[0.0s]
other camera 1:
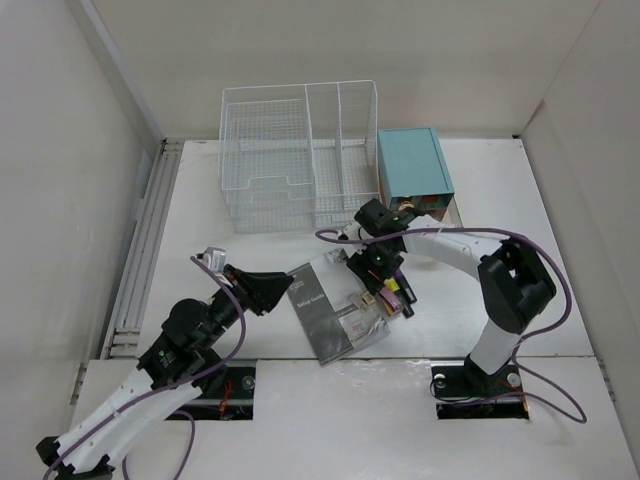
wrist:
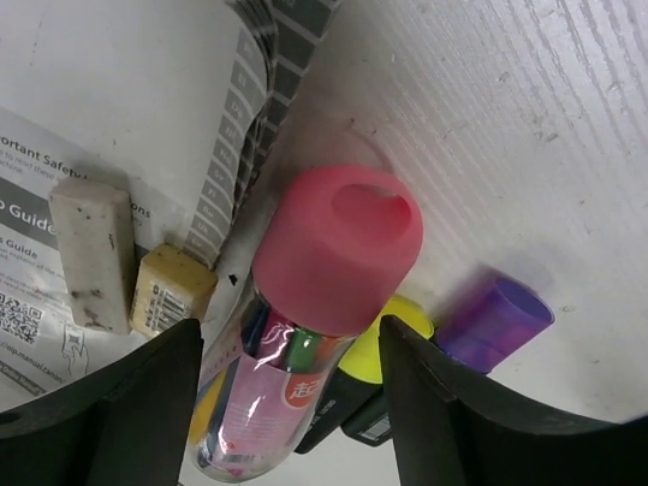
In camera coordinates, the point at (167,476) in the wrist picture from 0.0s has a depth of eleven centimetres.
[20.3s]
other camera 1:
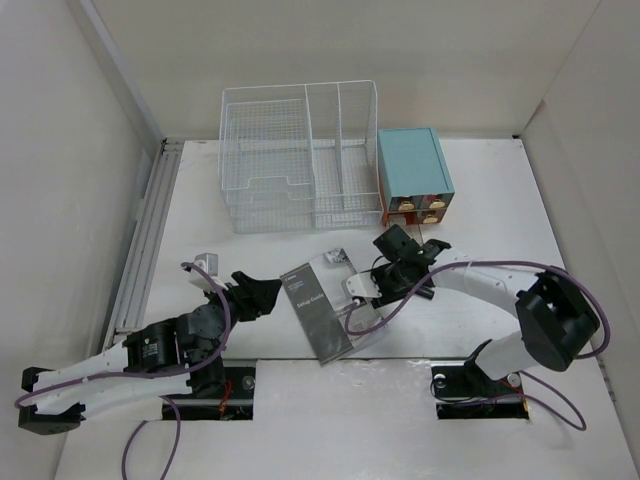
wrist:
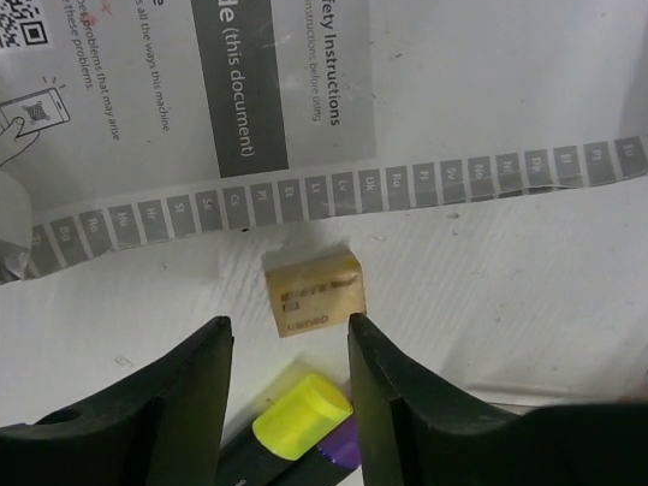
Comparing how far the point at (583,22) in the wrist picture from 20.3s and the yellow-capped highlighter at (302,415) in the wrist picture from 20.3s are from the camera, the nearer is the point at (583,22) in the wrist picture from 20.3s.
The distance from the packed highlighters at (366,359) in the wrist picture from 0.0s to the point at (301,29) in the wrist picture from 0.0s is twelve centimetres.
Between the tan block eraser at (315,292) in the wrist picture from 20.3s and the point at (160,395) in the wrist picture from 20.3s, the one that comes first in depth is the point at (160,395) in the wrist picture from 20.3s.
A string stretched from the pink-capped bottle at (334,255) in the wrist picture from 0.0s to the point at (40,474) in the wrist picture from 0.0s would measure eight centimetres.
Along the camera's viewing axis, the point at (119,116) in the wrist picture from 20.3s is twelve centimetres out.
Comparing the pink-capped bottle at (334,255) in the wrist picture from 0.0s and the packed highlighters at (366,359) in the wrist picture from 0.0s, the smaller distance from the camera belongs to the pink-capped bottle.
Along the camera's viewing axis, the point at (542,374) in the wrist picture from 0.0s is nineteen centimetres out.
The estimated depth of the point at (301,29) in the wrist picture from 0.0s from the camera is nine centimetres.
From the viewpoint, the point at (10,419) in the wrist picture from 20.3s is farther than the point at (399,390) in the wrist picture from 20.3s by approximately eight centimetres.
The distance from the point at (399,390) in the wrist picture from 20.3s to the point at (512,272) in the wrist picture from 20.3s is thirteen centimetres.
